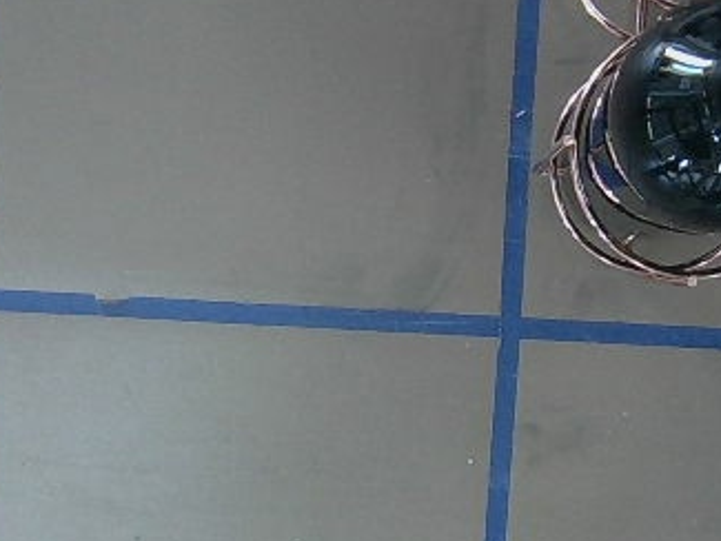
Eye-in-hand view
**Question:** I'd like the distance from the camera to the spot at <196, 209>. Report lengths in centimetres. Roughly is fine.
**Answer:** I'd say 48 centimetres.

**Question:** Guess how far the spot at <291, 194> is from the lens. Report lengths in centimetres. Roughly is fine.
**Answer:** The spot at <291, 194> sits about 47 centimetres away.

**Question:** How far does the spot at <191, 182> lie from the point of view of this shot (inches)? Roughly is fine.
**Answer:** 19 inches from the camera.

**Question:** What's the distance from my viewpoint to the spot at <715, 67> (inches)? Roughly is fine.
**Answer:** Estimated at 11 inches.

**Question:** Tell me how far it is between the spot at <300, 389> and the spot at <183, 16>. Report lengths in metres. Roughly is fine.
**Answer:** Straight line: 0.17 metres.

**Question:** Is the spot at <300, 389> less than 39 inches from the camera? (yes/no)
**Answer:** yes

